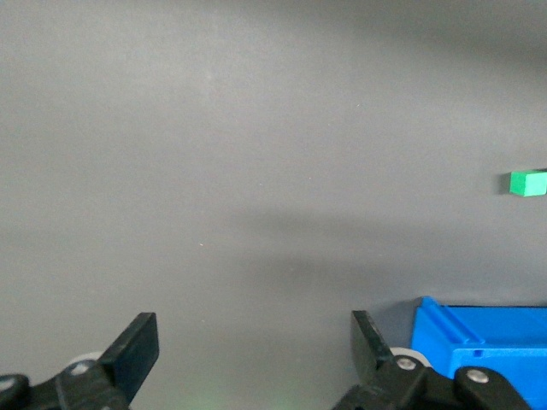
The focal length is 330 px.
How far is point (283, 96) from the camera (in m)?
0.505
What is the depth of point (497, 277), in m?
0.596
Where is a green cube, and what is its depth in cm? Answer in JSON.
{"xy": [526, 183], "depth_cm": 52.1}
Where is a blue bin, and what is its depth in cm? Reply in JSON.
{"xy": [500, 339], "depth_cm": 49.6}
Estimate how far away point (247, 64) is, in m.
0.492
